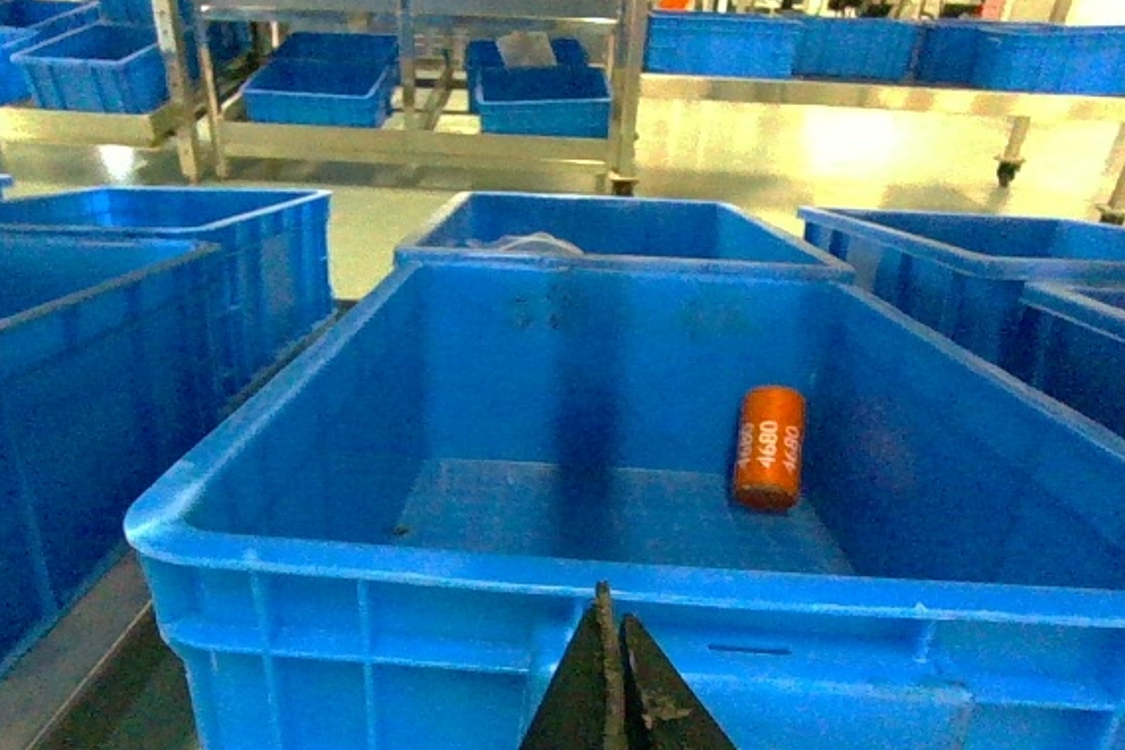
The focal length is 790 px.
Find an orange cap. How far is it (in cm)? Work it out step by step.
Position in the image: (770, 447)
Opposite edges: (764, 510), (772, 386)
Apparent span = sqrt((772 - 764)^2 + (510 - 386)^2) = 124 px
Real span ≈ 9.2 cm
Distance from the camera = focal length * real span / apparent span = 790 * 9.2 / 124 = 58.6 cm
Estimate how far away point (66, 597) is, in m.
0.43
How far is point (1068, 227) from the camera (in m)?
0.97
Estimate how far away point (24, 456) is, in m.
0.39
